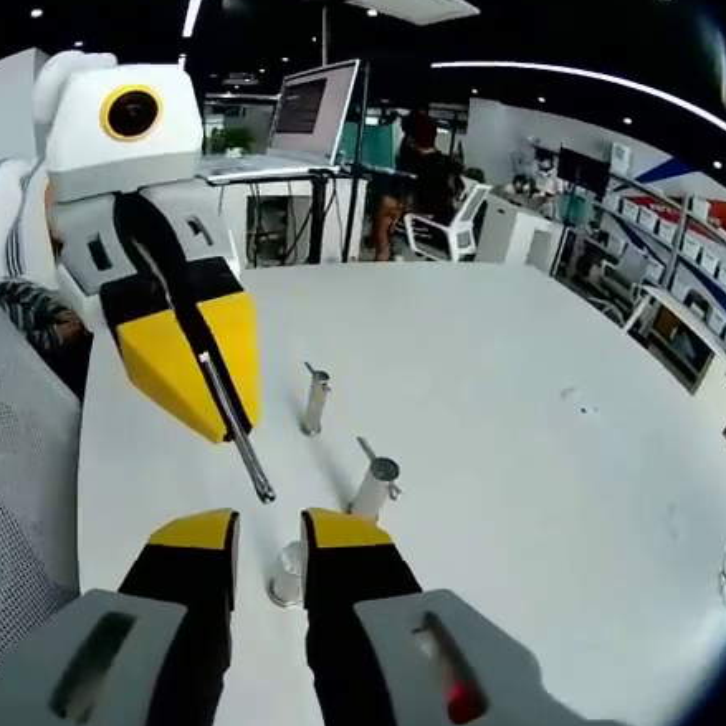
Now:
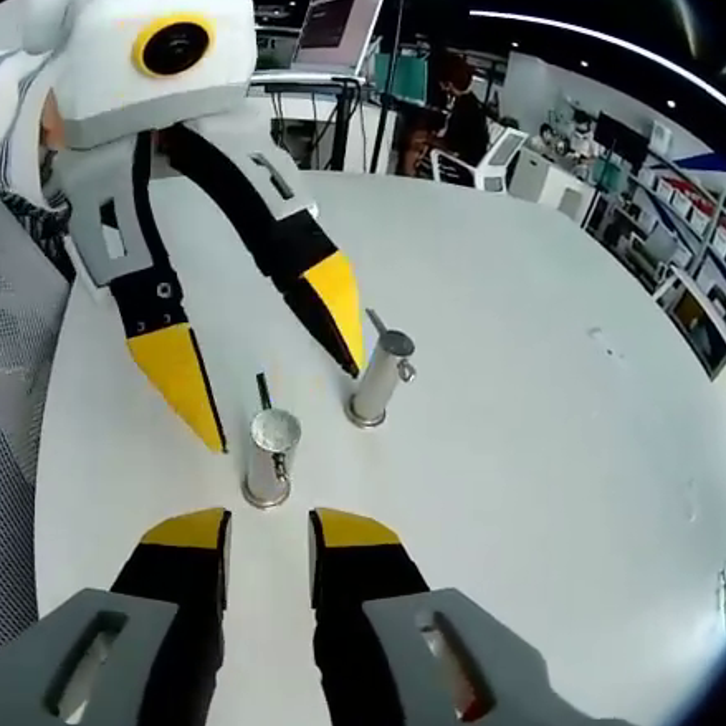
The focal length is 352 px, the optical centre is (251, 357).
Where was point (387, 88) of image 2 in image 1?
[357, 158]
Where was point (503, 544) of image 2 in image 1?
[486, 605]
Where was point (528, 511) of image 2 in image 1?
[507, 574]
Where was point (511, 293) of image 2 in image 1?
[486, 374]
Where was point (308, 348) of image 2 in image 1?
[307, 463]
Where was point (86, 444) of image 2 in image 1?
[125, 560]
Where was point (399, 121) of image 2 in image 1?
[369, 189]
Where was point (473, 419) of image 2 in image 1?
[454, 506]
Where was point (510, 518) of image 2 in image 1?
[491, 583]
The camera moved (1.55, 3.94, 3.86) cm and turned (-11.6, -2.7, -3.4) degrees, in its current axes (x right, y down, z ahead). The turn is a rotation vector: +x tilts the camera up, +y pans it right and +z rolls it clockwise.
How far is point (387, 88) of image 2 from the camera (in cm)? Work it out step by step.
Match in image 1: (357, 158)
Lens distortion: too large to triangulate
Estimated depth: about 131.2 cm
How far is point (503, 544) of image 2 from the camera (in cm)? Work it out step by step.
Match in image 1: (486, 605)
Lens distortion: too large to triangulate
Estimated depth: about 14.7 cm
